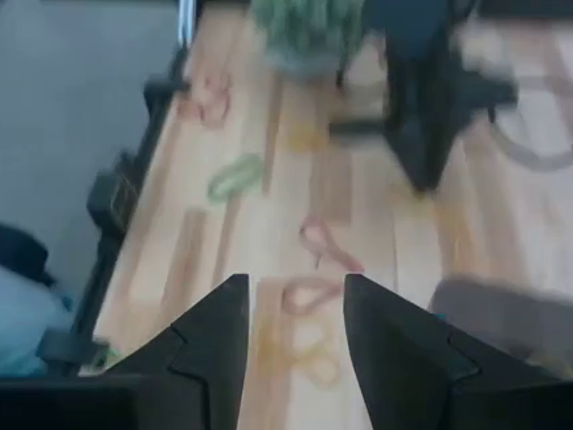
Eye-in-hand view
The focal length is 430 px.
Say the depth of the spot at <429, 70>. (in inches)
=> about 15.5 in
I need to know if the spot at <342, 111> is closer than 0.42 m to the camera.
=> no
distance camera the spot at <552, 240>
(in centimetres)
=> about 45.8 cm
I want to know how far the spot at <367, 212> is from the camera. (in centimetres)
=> about 46.7 cm
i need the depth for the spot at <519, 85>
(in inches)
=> about 23.5 in
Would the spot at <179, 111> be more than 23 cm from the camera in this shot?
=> yes
